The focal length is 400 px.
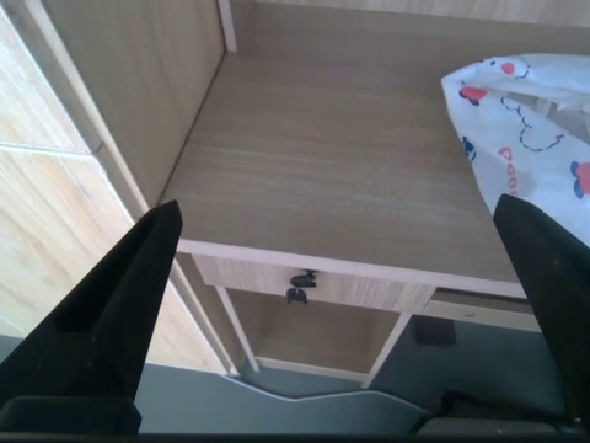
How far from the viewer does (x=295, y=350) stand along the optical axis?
935 mm

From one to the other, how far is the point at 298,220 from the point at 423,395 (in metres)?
0.760

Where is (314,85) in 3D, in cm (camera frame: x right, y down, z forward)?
(2.6, -18.7, 55.8)

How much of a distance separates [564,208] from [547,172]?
3.3cm

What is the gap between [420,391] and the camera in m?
0.983

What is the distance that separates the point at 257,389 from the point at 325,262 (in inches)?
27.77

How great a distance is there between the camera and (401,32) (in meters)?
0.634

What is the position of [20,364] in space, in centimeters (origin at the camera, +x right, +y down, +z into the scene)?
(-5.1, 2.6, 7.3)

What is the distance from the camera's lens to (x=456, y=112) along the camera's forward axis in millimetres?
415

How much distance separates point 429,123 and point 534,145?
18.4 cm

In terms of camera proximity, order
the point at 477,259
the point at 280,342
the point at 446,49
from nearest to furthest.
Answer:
the point at 477,259, the point at 446,49, the point at 280,342

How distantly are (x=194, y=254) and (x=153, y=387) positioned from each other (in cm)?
72.7

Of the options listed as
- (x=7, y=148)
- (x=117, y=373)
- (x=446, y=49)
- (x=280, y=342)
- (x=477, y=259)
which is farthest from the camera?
(x=280, y=342)

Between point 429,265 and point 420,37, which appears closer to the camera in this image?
point 429,265

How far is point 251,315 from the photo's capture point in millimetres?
829

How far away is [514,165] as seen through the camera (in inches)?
14.06

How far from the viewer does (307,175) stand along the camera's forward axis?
0.468 meters

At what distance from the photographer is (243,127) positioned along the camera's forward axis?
0.512 meters

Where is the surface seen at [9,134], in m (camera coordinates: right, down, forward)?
(-0.237, -0.072, 0.334)

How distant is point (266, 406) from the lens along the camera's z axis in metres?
0.974

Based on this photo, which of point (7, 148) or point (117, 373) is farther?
point (7, 148)

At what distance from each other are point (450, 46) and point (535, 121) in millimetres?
319

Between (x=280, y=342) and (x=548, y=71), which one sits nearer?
(x=548, y=71)
